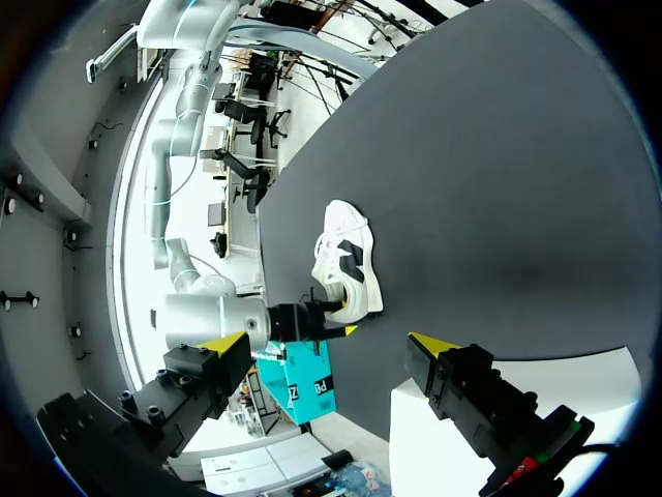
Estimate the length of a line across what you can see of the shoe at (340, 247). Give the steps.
True size: about 27.9 cm
Opposite edges: (334, 201), (352, 322)
Size in the image = sqrt((352 - 334)^2 + (322 - 201)^2) = 122 px
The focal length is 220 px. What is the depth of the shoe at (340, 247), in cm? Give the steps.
Distance from the camera = focal length * true size / size in the image = 220 * 27.9 / 122 = 50.3 cm
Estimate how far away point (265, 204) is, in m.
1.142
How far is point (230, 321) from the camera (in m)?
0.304
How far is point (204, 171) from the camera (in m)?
3.118
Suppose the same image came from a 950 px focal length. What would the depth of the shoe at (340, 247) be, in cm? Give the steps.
Distance from the camera = focal length * true size / size in the image = 950 * 27.9 / 122 = 217.3 cm
